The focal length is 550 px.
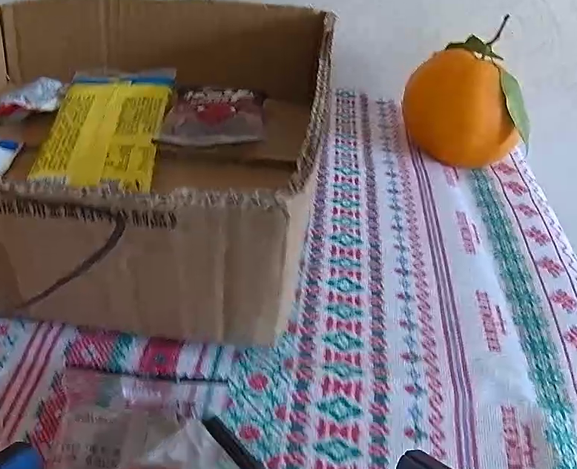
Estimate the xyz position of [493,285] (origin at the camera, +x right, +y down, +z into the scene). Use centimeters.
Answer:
(10.4, 2.3, 26.5)

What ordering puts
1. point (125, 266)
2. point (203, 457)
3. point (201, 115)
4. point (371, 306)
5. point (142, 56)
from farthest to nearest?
1. point (142, 56)
2. point (201, 115)
3. point (371, 306)
4. point (125, 266)
5. point (203, 457)

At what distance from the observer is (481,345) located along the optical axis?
227 mm

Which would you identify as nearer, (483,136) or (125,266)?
(125,266)

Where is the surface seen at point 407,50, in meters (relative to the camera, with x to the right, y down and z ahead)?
(0.096, -0.148, 0.418)

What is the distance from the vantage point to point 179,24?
1.198ft

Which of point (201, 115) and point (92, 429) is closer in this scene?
point (92, 429)

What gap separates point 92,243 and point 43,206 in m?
0.020

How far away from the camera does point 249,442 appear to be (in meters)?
0.175

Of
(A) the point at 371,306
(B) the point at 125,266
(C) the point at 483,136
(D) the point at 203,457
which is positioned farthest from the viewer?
(C) the point at 483,136

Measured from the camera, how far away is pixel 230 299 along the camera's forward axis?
0.179 metres

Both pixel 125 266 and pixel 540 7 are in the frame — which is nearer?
pixel 125 266

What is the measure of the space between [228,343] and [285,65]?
0.242 meters

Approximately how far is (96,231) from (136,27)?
10.09 inches

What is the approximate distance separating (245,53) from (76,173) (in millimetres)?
174

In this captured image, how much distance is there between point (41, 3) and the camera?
0.358 m

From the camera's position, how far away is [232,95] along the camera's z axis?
31.7 centimetres

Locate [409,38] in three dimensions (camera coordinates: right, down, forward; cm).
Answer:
(9.7, -15.7, 41.2)

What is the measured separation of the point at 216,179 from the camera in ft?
0.892

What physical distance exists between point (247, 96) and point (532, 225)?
0.187 metres

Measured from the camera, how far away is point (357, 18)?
407mm

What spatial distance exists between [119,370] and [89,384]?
1.7 centimetres

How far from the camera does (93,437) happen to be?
14.9 cm
